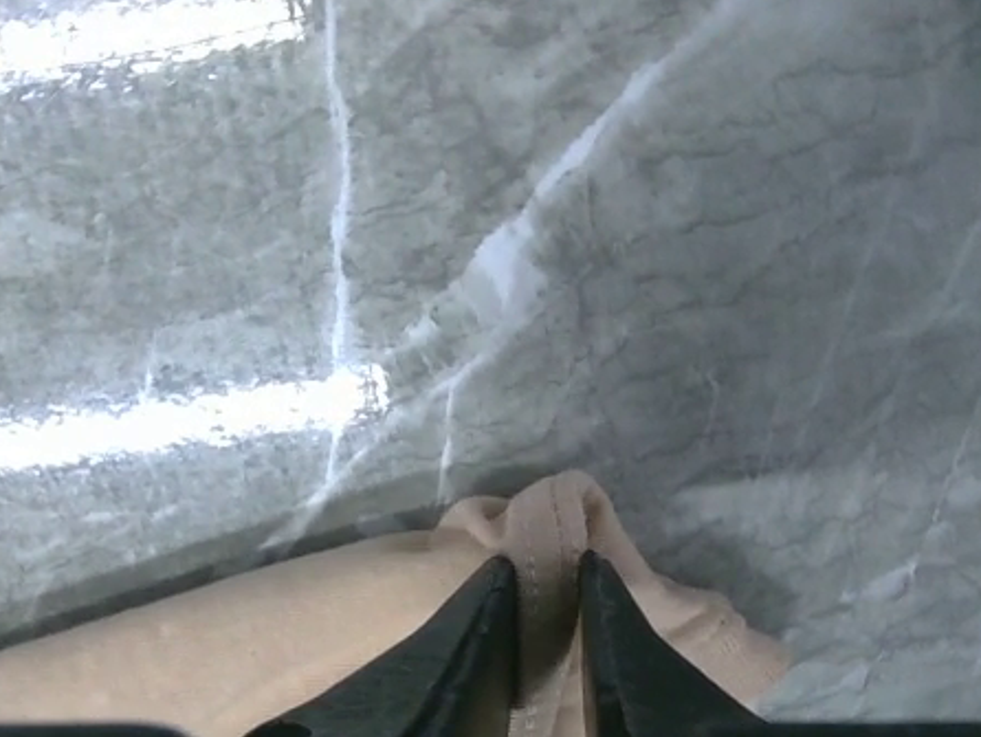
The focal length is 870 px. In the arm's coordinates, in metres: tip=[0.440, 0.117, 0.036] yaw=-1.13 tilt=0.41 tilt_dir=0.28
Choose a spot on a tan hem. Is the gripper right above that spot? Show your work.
Tan hem: pixel (561, 498)
Spot straight below the gripper: (546, 559)
Gap right in the image ≈ 0.003 m
Gap up in the image ≈ 0.008 m
Image right, in the arm's axes = (cos(yaw), sin(yaw)) = (cos(-1.13), sin(-1.13)) = (0.427, -0.904)
Image up, in the arm's axes = (-sin(yaw), cos(yaw)) = (0.904, 0.427)
Move = gap right × image right + gap up × image up = 0.003 × (0.427, -0.904) + 0.008 × (0.904, 0.427) = (0.009, 0.001) m
Goal = tip + move = (0.440, 0.117) + (0.009, 0.001) = (0.449, 0.118) m
Length of the move = √(0.009² + 0.001²) = 0.009 m
Lined up (within 0.02 m)? 0.009 < 0.02, so yes
